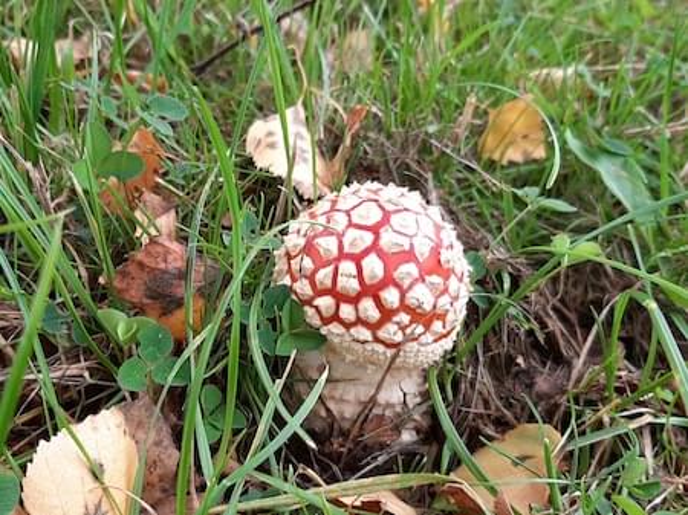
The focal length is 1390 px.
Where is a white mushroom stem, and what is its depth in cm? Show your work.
Location: (370, 387)
Edge pixels: (297, 388), (425, 385)
Apparent span = sqrt((425 - 297)^2 + (388 - 385)^2) = 128 px
Real span: about 3.8 cm
Distance from the camera = focal length * real span / apparent span = 1390 * 3.8 / 128 = 41.3 cm
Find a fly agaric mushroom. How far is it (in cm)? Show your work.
Location: (375, 301)
Edge pixels: (372, 182), (378, 427)
Apparent span = sqrt((378 - 372)^2 + (427 - 182)^2) = 245 px
Real span: about 6.8 cm
Distance from the camera = focal length * real span / apparent span = 1390 * 6.8 / 245 = 38.6 cm
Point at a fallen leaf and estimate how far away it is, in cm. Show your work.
Location: (153, 448)
Edge pixels: (139, 398), (165, 498)
Apparent span = sqrt((165 - 139)^2 + (498 - 398)^2) = 103 px
Real span: about 2.8 cm
Distance from the camera = focal length * real span / apparent span = 1390 * 2.8 / 103 = 37.8 cm
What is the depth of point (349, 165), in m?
0.460
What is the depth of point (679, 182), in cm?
47.7
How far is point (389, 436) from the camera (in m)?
0.412
